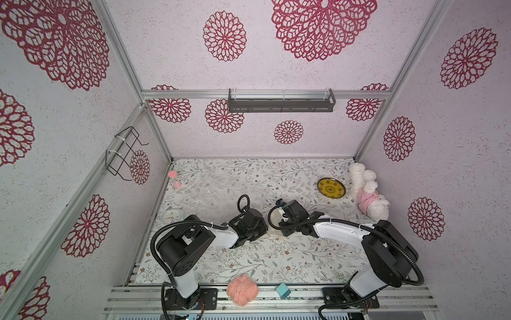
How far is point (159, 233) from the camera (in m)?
0.464
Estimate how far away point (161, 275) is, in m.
0.809
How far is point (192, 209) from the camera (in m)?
0.977
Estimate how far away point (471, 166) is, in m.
0.622
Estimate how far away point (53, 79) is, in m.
0.549
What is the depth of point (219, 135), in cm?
115.5
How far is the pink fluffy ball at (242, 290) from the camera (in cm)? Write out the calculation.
Real size ≈ 11.7 cm
Opposite edges: (227, 290), (258, 290)
Size in the image = 258 - 227 = 31 px
Focal length ≈ 200 px
Distance from the camera = focal length * real size / size in the image = 200 * 11.7 / 31 = 75.5 cm
